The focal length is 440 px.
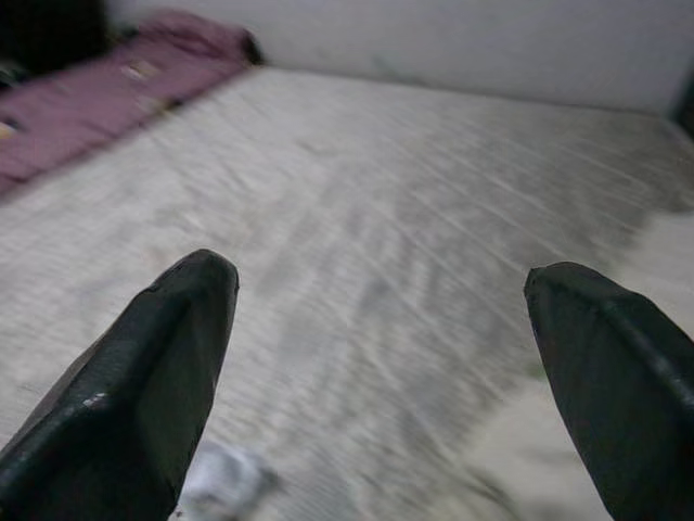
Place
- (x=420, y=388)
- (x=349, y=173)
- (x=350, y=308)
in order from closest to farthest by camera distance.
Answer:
(x=420, y=388) → (x=350, y=308) → (x=349, y=173)

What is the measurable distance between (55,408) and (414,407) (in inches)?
17.11

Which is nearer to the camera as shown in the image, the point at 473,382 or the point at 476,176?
the point at 473,382

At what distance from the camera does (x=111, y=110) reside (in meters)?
1.011

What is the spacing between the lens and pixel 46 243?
0.656 meters

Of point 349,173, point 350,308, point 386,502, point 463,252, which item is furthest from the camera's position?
point 349,173

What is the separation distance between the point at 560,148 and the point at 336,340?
747 millimetres

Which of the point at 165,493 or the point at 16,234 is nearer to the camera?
the point at 165,493

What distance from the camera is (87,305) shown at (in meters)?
0.556

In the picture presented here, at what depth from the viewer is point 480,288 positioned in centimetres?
60.3

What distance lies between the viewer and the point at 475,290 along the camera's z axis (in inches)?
23.65

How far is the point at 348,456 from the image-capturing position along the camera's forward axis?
0.411m

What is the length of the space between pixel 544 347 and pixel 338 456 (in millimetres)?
358

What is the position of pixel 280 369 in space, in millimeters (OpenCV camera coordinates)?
(-72, 122, 483)

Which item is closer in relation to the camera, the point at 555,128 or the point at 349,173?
the point at 349,173

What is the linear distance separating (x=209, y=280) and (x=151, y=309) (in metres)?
0.018

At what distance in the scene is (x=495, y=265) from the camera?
0.646 meters

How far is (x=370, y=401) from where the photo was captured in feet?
1.500

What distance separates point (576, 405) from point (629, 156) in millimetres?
1072

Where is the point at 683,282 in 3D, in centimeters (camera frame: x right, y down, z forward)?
(32.5, 2.3, 42.2)

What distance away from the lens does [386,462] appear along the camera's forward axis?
40.7 cm

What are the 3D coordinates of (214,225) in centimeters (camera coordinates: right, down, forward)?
(-21.1, -5.3, 70.4)

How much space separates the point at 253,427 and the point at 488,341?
0.287 m
